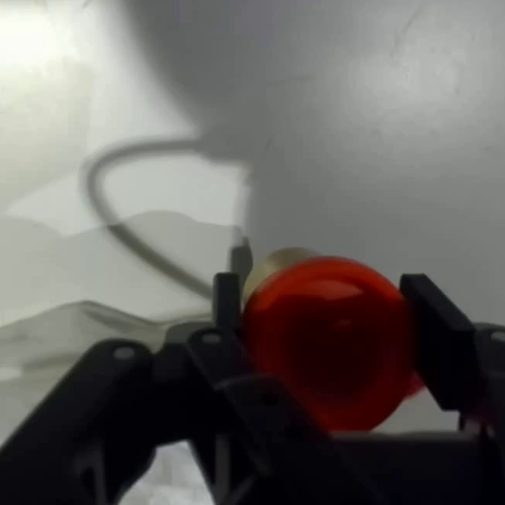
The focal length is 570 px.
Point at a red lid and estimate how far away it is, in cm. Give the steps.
Position in the image: (328, 324)
Endpoints: (270, 277), (403, 397)
Apparent size = sqrt((403 - 270)^2 + (397 - 277)^2) = 179 px
Physical size: about 5.0 cm
Distance from the camera = focal length * physical size / apparent size = 570 * 5.0 / 179 = 15.9 cm
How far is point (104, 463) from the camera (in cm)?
10.1
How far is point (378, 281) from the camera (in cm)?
15.7
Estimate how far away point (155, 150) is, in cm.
24.8
